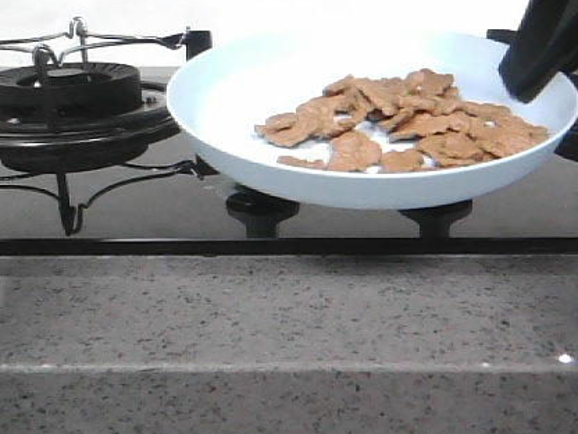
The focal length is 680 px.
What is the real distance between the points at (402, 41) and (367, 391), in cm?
22.9
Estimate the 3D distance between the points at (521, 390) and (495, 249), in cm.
9.0
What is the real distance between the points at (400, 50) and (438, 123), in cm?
10.8
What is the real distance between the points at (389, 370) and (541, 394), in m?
0.053
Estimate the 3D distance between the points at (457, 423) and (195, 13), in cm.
65.3
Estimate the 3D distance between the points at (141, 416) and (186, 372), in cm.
2.6
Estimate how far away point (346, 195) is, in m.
0.244
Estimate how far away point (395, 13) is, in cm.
76.2
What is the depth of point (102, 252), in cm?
31.3
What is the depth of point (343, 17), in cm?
76.5
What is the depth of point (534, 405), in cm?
23.7
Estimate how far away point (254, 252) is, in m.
0.312
